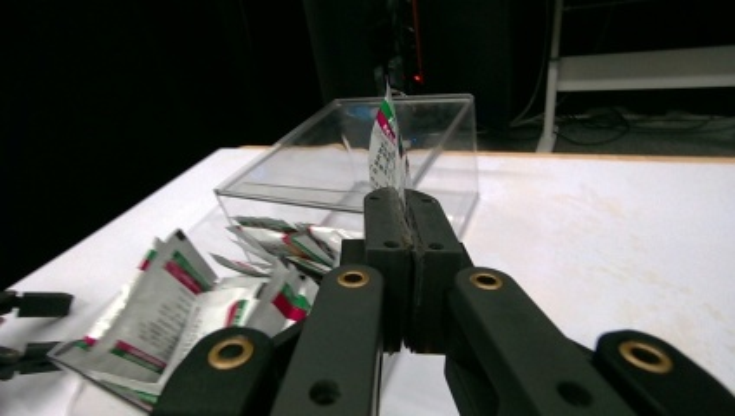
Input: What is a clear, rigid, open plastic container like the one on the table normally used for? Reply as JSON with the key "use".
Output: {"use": "holding or storing small items"}
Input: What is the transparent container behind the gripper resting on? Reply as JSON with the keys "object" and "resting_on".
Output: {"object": "transparent container", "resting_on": "white table"}
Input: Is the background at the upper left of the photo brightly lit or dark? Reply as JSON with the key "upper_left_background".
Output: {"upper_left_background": "dark"}
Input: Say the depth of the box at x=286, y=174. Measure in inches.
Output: 14.0 inches.
